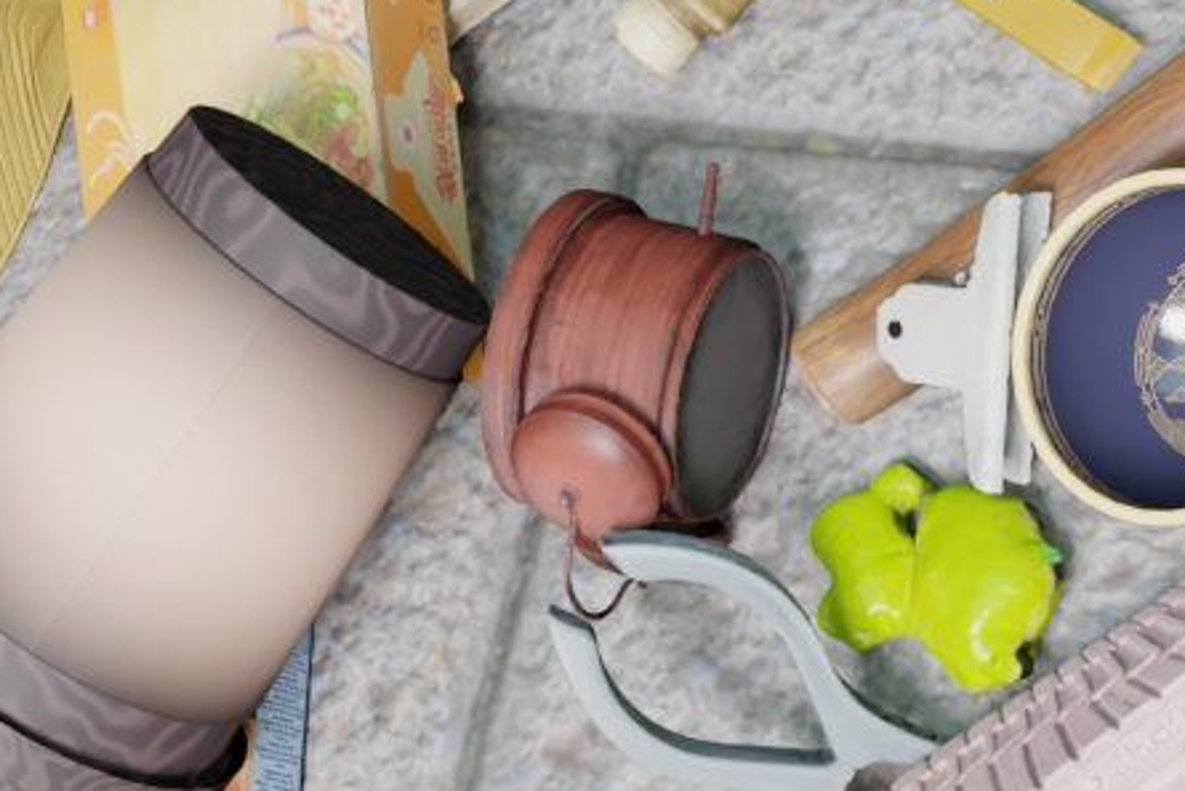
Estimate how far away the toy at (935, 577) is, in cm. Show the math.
Opposite edges: (811, 526), (1054, 614)
Actual size ≈ 8.9 cm
Apparent size = √((1054 - 811)² + (614 - 526)²) = 258 px
Focal length ≈ 2440 px
Distance = focal length · actual size / apparent size = 2440 · 8.9 / 258 = 84.2 cm
